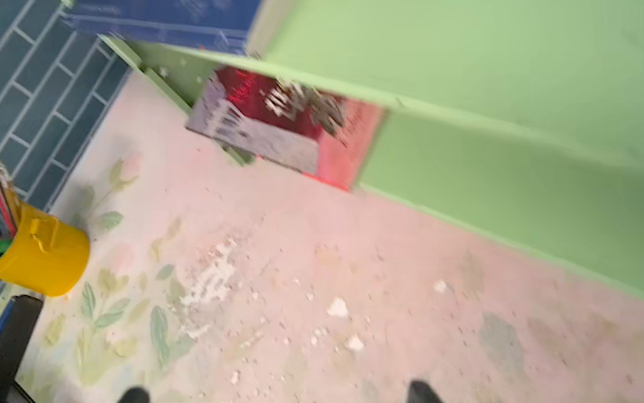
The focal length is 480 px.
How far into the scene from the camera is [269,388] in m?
0.493

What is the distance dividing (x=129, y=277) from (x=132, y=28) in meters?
0.370

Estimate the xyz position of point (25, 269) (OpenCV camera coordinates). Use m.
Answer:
(-0.365, 0.078, 0.566)

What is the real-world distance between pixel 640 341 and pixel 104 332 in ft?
1.769

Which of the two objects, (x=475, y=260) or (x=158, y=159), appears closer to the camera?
(x=475, y=260)

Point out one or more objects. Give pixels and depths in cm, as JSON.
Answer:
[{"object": "yellow pen cup", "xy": [32, 253], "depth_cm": 56.1}]

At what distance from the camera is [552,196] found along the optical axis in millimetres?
346

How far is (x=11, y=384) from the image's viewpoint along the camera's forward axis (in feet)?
1.980

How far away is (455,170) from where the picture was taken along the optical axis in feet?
1.228

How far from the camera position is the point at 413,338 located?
1.532ft

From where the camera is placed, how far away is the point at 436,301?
47.2 centimetres

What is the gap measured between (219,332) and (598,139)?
42.9 cm

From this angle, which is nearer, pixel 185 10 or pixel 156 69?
pixel 185 10

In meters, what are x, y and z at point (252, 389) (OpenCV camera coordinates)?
(-0.072, 0.171, 0.498)

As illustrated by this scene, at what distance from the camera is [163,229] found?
61.2 cm

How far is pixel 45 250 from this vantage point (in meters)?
0.576

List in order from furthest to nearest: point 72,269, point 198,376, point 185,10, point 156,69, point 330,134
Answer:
point 72,269, point 198,376, point 156,69, point 330,134, point 185,10

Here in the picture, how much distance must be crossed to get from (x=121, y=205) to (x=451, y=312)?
44.5 cm
